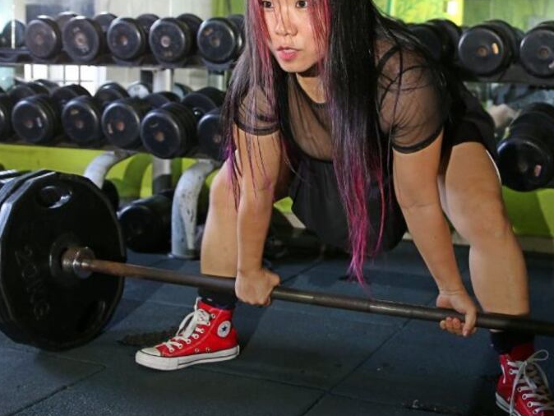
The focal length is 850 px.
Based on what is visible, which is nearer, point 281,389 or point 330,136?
point 330,136

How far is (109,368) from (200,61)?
1764 mm

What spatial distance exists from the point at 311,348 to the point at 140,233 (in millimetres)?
1276

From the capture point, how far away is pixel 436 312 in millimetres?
1574

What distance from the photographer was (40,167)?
15.2 feet

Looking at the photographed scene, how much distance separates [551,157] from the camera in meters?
2.73

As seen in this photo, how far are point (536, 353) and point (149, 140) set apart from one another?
75.5 inches

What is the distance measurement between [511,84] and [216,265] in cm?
197

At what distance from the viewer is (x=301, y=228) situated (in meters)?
3.84

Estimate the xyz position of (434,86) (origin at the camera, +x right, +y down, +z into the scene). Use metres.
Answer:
(0.29, -0.22, 1.54)

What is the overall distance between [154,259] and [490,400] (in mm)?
1718

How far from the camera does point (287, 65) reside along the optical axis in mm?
1482

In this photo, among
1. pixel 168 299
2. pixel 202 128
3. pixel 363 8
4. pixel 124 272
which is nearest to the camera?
pixel 363 8

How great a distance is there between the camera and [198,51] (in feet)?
11.5

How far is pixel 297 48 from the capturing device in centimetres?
145

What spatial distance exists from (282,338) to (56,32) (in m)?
2.05

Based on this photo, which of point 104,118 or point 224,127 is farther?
point 104,118

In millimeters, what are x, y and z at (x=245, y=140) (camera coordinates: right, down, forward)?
(-62, -132, 1669)

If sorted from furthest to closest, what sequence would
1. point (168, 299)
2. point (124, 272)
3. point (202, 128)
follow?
point (202, 128) → point (168, 299) → point (124, 272)

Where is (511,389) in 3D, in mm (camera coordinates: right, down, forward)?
(498, 383, 1819)

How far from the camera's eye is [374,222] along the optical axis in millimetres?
1740

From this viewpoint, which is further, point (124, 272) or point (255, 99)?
point (124, 272)

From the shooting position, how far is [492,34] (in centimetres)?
306
